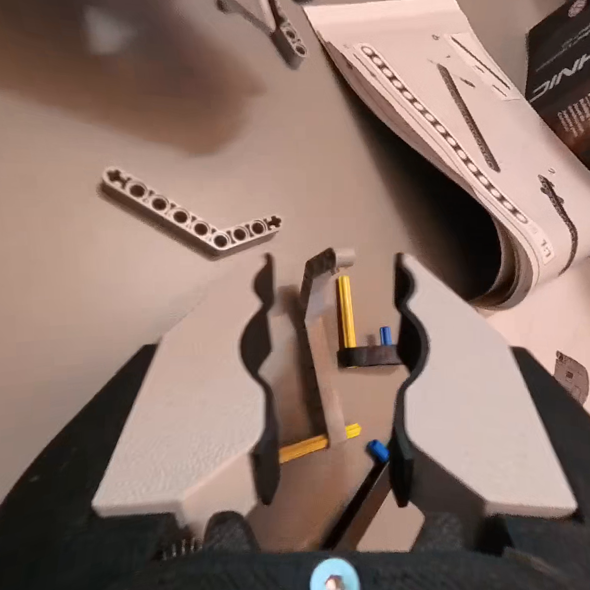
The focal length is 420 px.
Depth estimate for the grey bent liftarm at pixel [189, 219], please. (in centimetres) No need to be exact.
15 cm

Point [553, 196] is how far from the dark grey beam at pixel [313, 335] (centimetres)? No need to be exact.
15 cm

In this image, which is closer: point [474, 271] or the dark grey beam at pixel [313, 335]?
the dark grey beam at pixel [313, 335]

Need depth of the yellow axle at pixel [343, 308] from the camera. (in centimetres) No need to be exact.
18 cm

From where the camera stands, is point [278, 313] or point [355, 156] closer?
point [278, 313]

